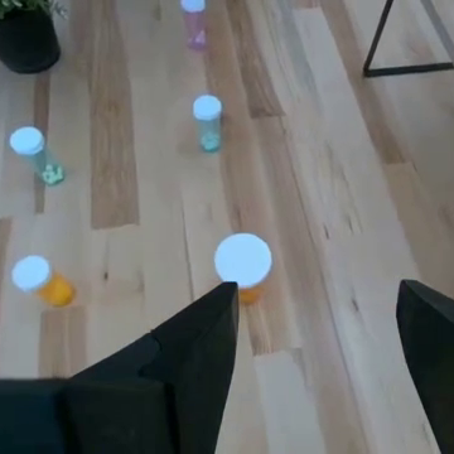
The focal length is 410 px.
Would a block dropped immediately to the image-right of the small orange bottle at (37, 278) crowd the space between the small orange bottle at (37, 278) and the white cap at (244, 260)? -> yes
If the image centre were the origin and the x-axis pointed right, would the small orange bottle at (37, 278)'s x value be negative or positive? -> negative
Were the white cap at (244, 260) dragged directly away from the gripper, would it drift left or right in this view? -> left
